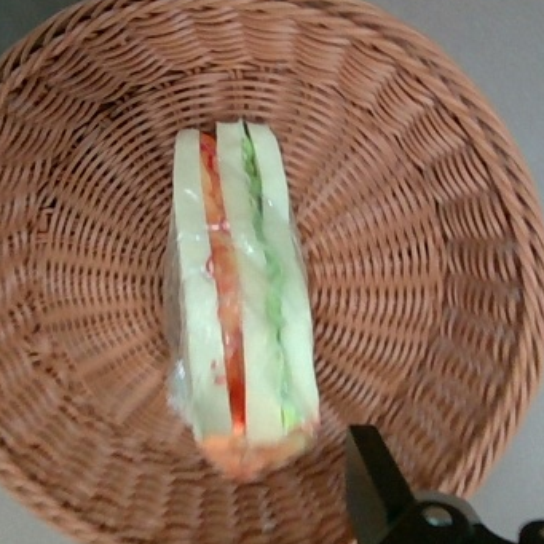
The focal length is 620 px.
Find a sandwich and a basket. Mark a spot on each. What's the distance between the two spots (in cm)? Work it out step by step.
Sandwich: at (248, 391), depth ≈ 21.2 cm
Basket: at (43, 227), depth ≈ 32.4 cm
Difference across the image ≈ 11.9 cm
Depth difference = 32.4 − 21.2 = 11.2 cm
Straight-line distance = √(difference across the image² + depth difference²) = √(11.9² + 11.2²) = 16.3 cm
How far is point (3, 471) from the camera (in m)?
0.305
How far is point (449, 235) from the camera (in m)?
0.308
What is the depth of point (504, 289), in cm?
28.2
